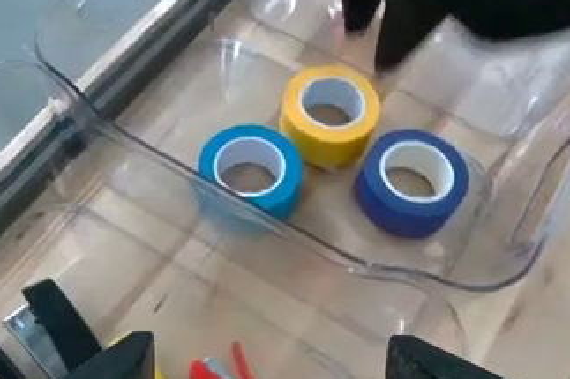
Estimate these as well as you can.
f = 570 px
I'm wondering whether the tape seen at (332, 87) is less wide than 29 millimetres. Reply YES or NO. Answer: NO
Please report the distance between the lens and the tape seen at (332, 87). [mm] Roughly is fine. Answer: 376
